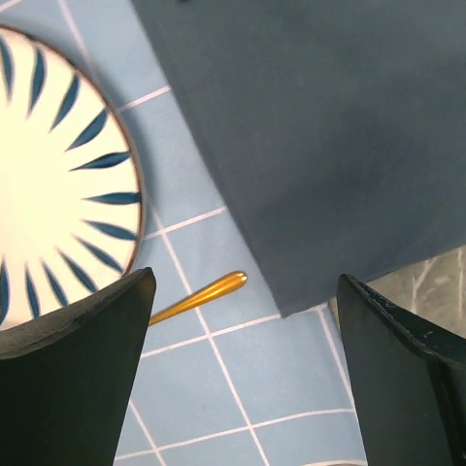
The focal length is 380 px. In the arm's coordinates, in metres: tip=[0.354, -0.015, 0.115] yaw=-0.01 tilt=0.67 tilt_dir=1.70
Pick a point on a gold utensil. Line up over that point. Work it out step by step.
Gold utensil: pixel (198, 296)
Going straight down, the gripper lands at: (268, 230)
Offset right in the image ~ -0.048 m
Offset up in the image ~ -0.049 m
Image right, in the arm's axes = (cos(yaw), sin(yaw)) = (cos(-0.01), sin(-0.01)) = (1.000, -0.010)
Image up, in the arm's axes = (-sin(yaw), cos(yaw)) = (0.010, 1.000)
Move = offset right * image right + offset up * image up = -0.048 * (1.000, -0.010) + (-0.049) * (0.010, 1.000) = (-0.048, -0.049) m
New position = tip + move = (0.354, -0.015) + (-0.048, -0.049) = (0.306, -0.064) m
Length of the move = sqrt((-0.048)**2 + (-0.049)**2) = 0.069 m
Lined up before moving (within 0.02 m)? 0.069 >= 0.02, so no
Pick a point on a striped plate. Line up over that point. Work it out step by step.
Striped plate: pixel (29, 185)
Going straight down, the gripper lands at: (268, 230)
Offset right in the image ~ -0.160 m
Offset up in the image ~ 0.025 m
Image right, in the arm's axes = (cos(yaw), sin(yaw)) = (cos(-0.01), sin(-0.01)) = (1.000, -0.010)
Image up, in the arm's axes = (-sin(yaw), cos(yaw)) = (0.010, 1.000)
Move = offset right * image right + offset up * image up = -0.160 * (1.000, -0.010) + 0.025 * (0.010, 1.000) = (-0.160, 0.027) m
New position = tip + move = (0.354, -0.015) + (-0.160, 0.027) = (0.194, 0.012) m
Length of the move = sqrt((-0.160)**2 + 0.027**2) = 0.162 m
Lined up before moving (within 0.02 m)? 0.162 >= 0.02, so no
